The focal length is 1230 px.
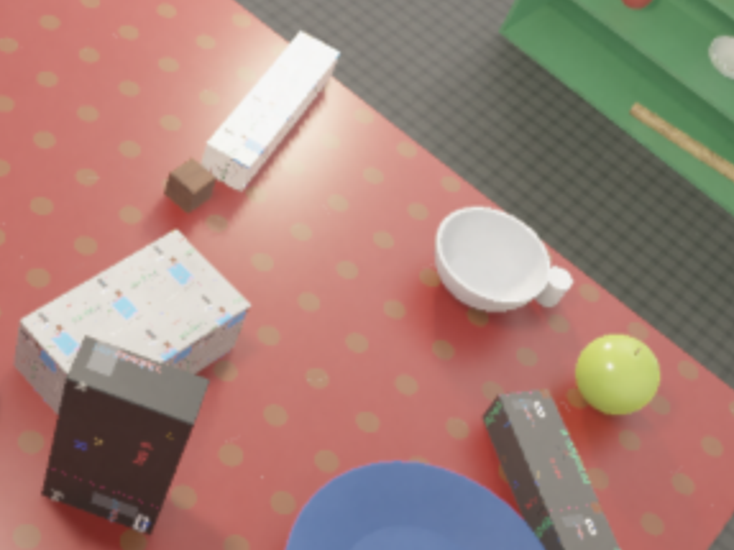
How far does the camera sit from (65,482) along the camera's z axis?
884 mm

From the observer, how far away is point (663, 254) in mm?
2267

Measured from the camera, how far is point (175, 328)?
0.960 meters

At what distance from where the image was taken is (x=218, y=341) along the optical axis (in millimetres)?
1004

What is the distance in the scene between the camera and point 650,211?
7.633 feet

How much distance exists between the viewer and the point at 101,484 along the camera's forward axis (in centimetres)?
87.5

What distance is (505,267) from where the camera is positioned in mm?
1189

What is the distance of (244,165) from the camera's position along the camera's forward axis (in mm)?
1130

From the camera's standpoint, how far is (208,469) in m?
0.968
